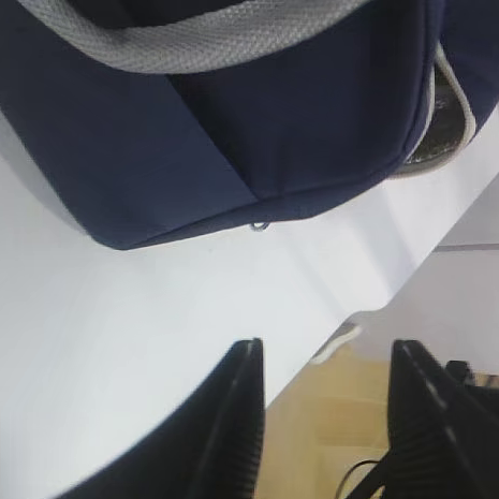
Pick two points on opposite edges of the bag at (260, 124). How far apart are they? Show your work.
Physical span ≈ 21.9 cm
Opposite edges: (12, 124), (482, 124)
Span in pixels = 482 - 12 = 470 px
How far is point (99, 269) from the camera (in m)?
0.294
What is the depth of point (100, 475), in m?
0.069
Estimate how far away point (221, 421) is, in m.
0.083
